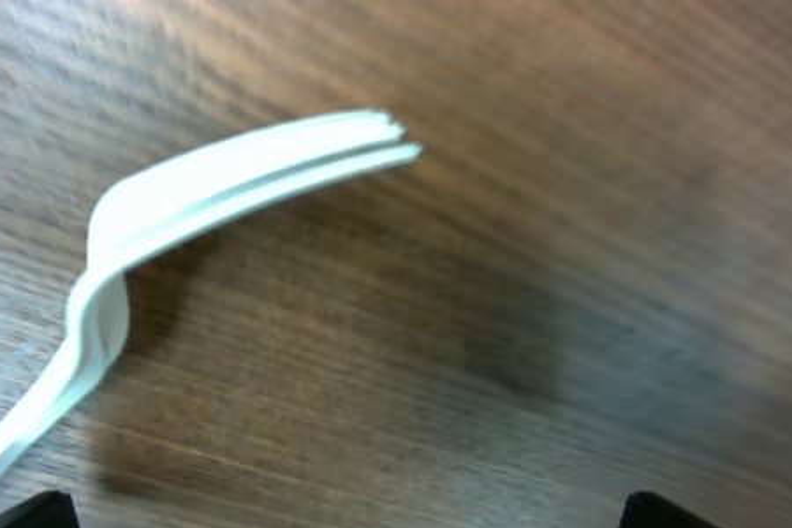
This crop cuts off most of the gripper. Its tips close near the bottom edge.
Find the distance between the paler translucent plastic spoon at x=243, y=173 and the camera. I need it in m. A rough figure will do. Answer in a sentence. From the lens, the paler translucent plastic spoon at x=243, y=173 is about 0.09 meters away.
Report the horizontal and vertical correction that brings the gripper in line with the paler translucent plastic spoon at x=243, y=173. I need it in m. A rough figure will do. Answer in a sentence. Before approaching the paler translucent plastic spoon at x=243, y=173, the arm must first move 0.02 meters to the left and 0.05 meters up.
